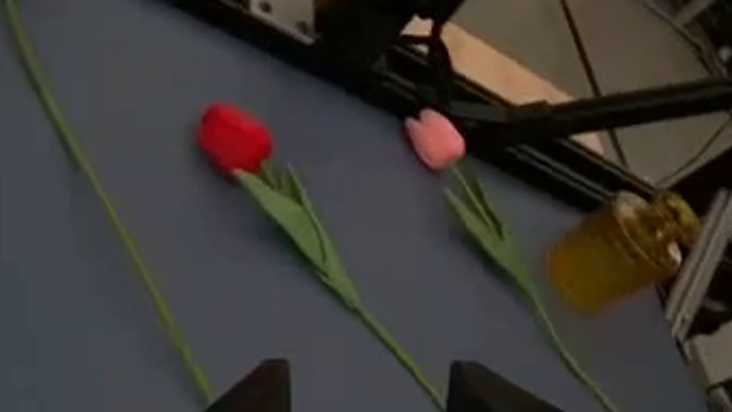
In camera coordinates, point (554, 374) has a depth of 48.6 cm.
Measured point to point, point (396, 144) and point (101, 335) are 28.7 cm apart.
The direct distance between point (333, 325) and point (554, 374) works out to 18.8 cm.
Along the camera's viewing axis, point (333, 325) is 38.5 cm out.
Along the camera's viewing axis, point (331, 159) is 46.9 cm out.
